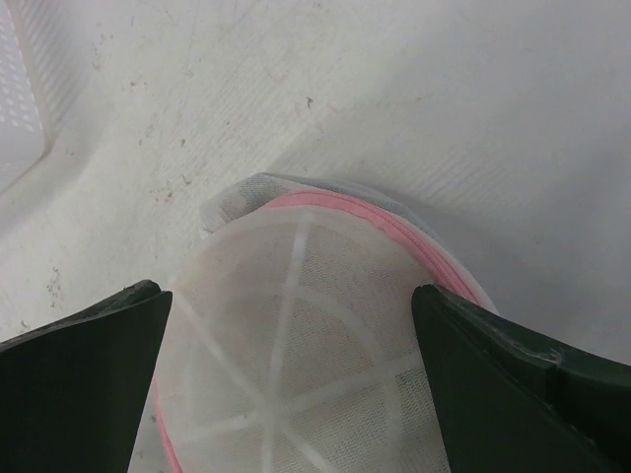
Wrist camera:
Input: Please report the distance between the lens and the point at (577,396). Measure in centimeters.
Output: 6.4 centimeters
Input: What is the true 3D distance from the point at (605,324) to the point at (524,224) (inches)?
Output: 2.3 inches
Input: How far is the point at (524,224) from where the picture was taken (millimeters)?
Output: 220 millimeters
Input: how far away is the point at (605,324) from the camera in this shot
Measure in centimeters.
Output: 20.7 centimeters
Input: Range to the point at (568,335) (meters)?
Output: 0.214 meters
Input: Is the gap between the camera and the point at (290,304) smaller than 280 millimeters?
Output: yes
